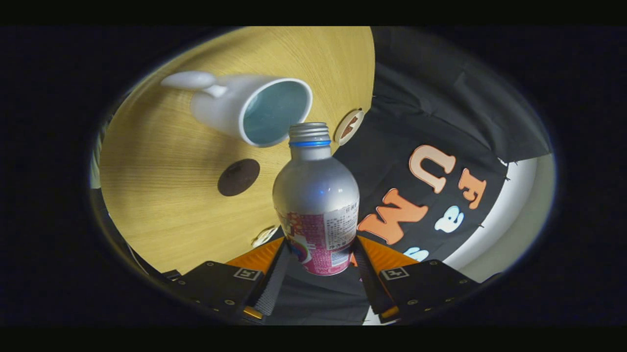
- In the actual world, the spot at pixel (215, 116) is how far from the bottle at (315, 196) (m)?
- 0.122 m
- Tell me if the dark round coaster at (239, 177) is beyond 0.2 m from the camera. (yes/no)
- yes
- distance from camera to the spot at pixel (445, 122) (m)?
- 0.704 m
- From this vantage point, how far off is the bottle at (315, 196) (m)?
- 0.098 m
- For this photo, is the spot at pixel (219, 248) or the spot at pixel (215, 116) closer to the camera?
- the spot at pixel (215, 116)
- Estimate the camera's range to the spot at pixel (233, 86). I need it in m.
- 0.099 m
- How far does the camera sit from the spot at pixel (297, 209) (m)?
- 0.101 m
- Could you estimate how far the spot at pixel (308, 179) is from the camera (m)?
- 0.100 m
